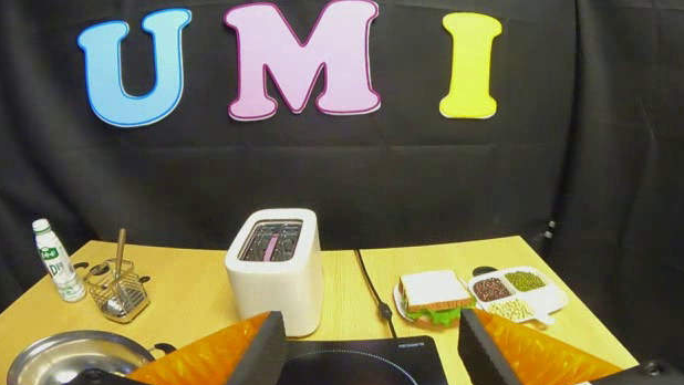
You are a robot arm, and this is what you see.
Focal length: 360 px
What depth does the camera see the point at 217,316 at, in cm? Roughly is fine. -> Roughly 60 cm
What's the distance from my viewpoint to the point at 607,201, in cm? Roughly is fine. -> Roughly 80 cm
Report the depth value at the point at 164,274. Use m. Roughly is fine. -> Roughly 0.72 m
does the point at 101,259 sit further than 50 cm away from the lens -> Yes
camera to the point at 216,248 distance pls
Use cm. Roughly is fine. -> Roughly 94 cm
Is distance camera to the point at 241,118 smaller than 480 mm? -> No
